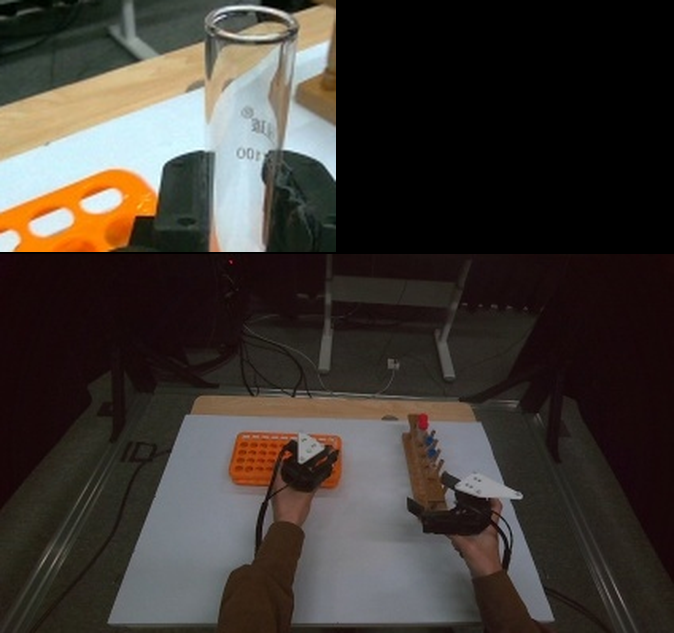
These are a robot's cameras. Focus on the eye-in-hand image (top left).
In this picture, how far from the camera is the point at (x=311, y=81) (mm)?
About 338 mm
How far into the scene is the point at (x=178, y=60), counting from the camera (mm)?
About 447 mm
What distance separates the point at (x=60, y=30) from the camera (mm)?
About 1978 mm
